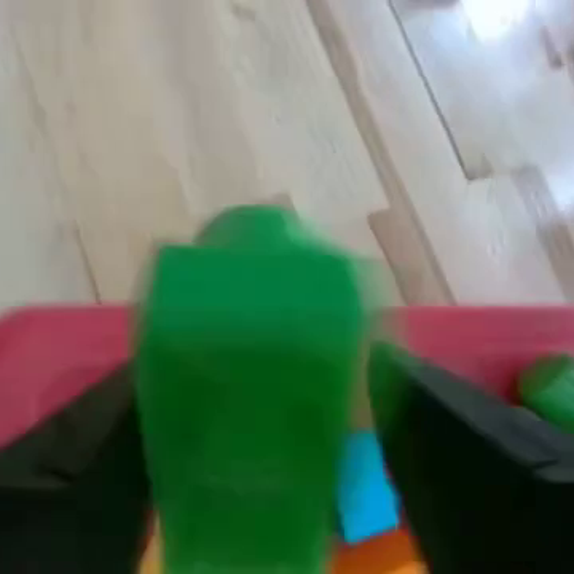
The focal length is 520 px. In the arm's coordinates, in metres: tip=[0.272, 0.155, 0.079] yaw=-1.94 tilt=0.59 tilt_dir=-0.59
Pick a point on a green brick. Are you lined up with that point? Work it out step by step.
Green brick: pixel (246, 383)
Going straight down, the gripper lands at: (276, 369)
Gap right in the image ≈ -0.012 m
Gap up in the image ≈ -0.004 m
Image right, in the arm's axes = (cos(yaw), sin(yaw)) = (cos(-1.94), sin(-1.94)) = (-0.361, -0.933)
Image up, in the arm's axes = (-sin(yaw), cos(yaw)) = (0.933, -0.361)
Move = gap right × image right + gap up × image up = -0.012 × (-0.361, -0.933) + (-0.004) × (0.933, -0.361) = (0.001, 0.013) m
New position = tip + move = (0.272, 0.155) + (0.001, 0.013) = (0.273, 0.168) m
Length of the move = √(0.001² + 0.013²) = 0.013 m
Lined up (within 0.02 m)? 0.013 < 0.02, so yes
